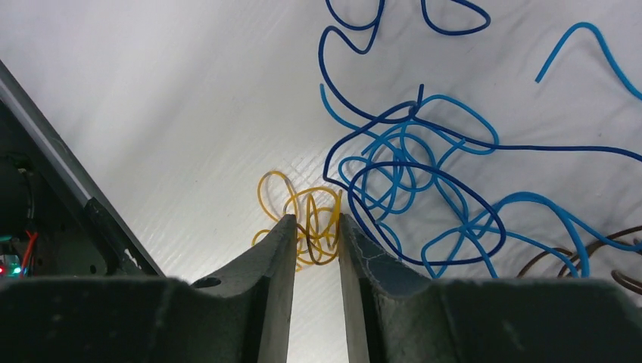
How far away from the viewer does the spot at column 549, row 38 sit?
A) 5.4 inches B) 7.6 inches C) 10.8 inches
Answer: A
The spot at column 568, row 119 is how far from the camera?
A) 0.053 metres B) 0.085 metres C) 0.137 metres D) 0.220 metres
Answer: C
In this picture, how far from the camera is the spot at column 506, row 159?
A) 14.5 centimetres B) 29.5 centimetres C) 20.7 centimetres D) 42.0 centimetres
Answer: A
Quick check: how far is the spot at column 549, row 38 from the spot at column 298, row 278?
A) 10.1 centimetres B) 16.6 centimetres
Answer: B
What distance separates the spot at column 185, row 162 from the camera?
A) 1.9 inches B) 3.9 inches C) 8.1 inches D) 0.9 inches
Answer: C
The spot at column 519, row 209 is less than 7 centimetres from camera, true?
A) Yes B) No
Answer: B
